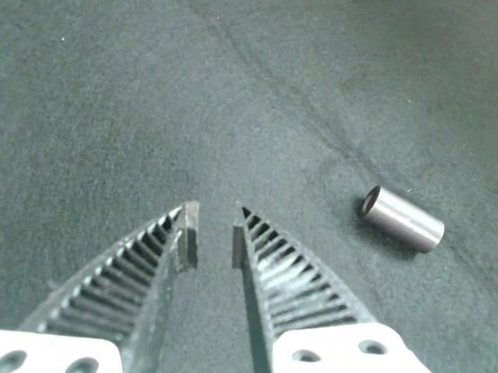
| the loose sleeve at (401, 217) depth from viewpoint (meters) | 0.20 |
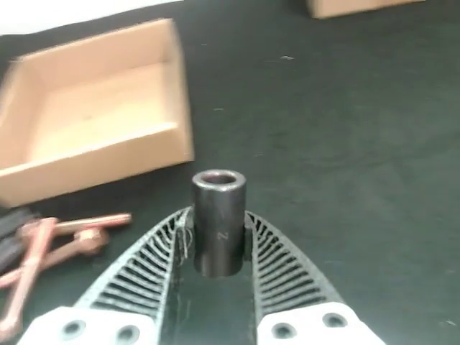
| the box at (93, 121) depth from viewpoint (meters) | 0.33 |
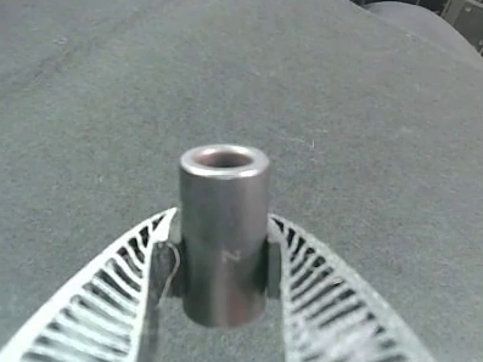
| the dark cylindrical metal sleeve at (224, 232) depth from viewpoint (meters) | 0.11 |
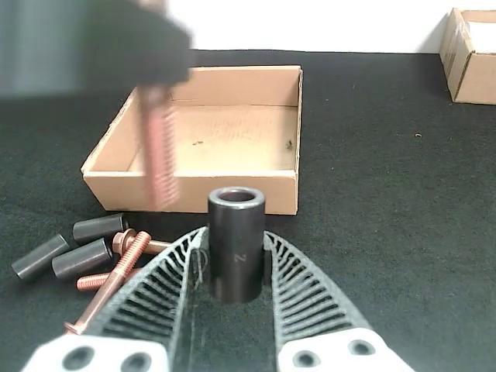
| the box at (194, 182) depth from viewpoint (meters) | 0.25 |
